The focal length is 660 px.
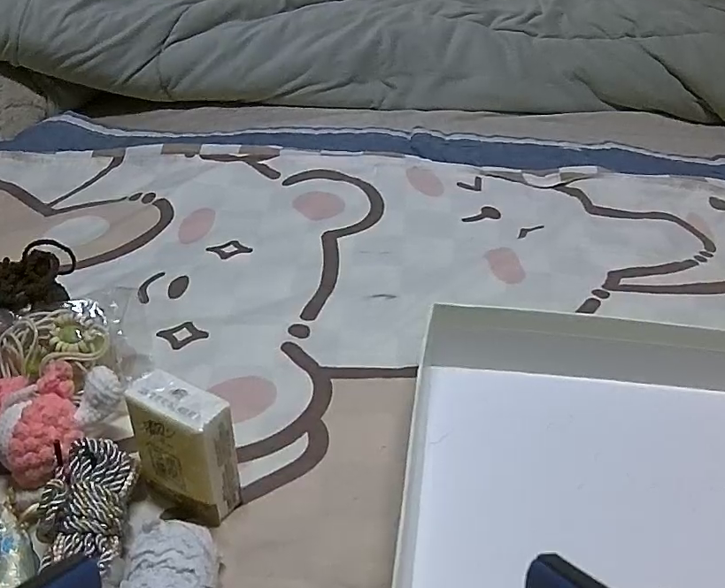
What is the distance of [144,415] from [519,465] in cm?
20.9

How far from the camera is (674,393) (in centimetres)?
40.6

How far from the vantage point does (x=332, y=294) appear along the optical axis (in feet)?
1.596

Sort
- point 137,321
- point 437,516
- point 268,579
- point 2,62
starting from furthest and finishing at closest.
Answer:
point 2,62 > point 137,321 > point 437,516 > point 268,579

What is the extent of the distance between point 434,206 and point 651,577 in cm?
36.9

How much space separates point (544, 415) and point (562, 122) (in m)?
0.488

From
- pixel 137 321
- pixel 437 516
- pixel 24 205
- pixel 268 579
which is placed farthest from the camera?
pixel 24 205

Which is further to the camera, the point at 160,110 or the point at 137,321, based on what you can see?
the point at 160,110

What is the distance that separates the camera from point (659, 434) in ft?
1.244

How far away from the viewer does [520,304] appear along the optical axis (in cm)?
48.3

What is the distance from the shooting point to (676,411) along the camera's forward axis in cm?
39.4

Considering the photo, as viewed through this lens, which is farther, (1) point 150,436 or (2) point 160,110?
(2) point 160,110

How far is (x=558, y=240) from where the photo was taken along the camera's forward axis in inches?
21.54

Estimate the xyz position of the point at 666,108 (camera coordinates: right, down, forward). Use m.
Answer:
(0.403, -0.260, 0.795)

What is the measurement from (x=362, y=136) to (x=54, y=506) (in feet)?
1.675

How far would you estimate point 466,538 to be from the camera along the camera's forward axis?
32.7 cm

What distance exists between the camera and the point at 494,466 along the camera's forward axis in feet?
1.193

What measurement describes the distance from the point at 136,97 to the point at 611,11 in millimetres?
625

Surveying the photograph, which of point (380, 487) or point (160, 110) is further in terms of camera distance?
point (160, 110)

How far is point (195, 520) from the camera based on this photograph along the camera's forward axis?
333 millimetres

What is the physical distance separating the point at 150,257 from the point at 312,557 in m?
0.304

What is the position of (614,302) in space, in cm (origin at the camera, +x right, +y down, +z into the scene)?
(19.4, 0.2, 48.4)

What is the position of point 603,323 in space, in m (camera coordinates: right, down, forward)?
(0.152, 0.015, 0.399)
